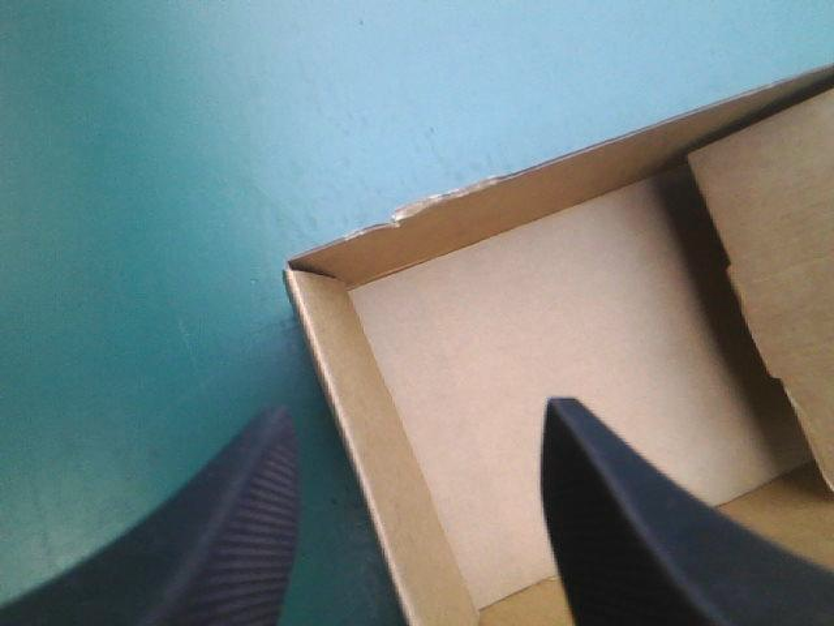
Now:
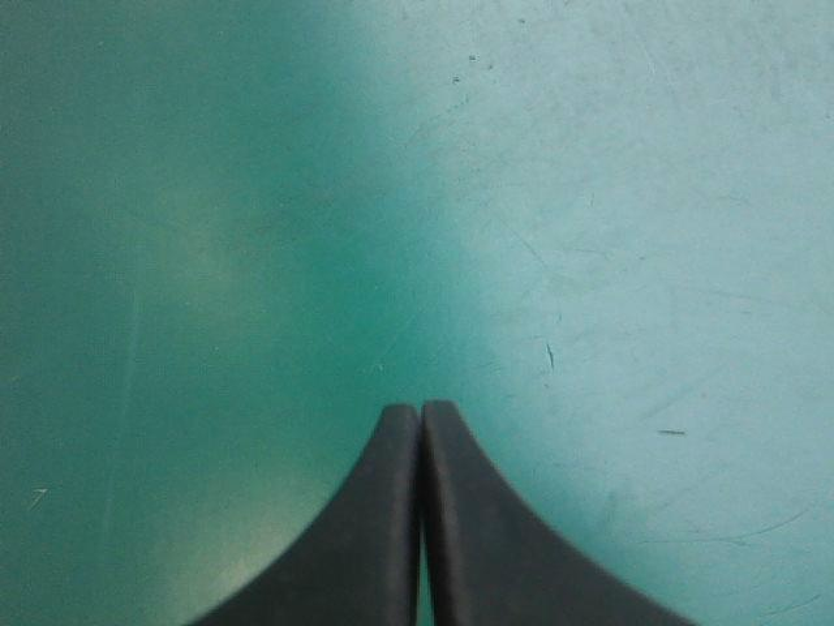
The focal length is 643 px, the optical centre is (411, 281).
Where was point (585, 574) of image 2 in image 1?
on the gripper
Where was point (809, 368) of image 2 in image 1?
out of view
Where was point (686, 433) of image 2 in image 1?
out of view
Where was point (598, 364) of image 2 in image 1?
out of view
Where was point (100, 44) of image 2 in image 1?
out of view
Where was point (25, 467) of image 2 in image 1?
out of view
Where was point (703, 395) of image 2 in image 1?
out of view
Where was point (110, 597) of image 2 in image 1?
out of view
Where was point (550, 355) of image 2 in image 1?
out of view
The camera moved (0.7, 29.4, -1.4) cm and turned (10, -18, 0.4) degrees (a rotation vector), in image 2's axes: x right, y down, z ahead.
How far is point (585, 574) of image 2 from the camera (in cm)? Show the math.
Same point in image 1: it moves with the camera, so can't triangulate
Depth by eye ≈ 6.6 cm
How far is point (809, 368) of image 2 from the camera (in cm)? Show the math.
Same point in image 1: out of view, so can't triangulate
Depth by eye ≈ 23.7 cm
